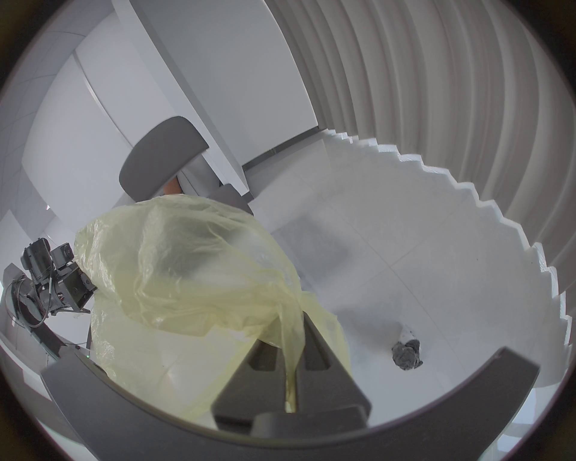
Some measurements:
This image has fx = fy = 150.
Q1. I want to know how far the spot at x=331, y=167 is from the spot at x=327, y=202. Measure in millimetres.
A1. 417

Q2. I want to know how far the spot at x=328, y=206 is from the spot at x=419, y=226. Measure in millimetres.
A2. 525

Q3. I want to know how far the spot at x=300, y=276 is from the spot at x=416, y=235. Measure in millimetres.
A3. 589

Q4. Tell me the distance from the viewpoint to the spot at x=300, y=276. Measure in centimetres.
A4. 72.9

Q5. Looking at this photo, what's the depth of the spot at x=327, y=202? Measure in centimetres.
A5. 96.8

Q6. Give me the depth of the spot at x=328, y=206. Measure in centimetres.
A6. 94.1

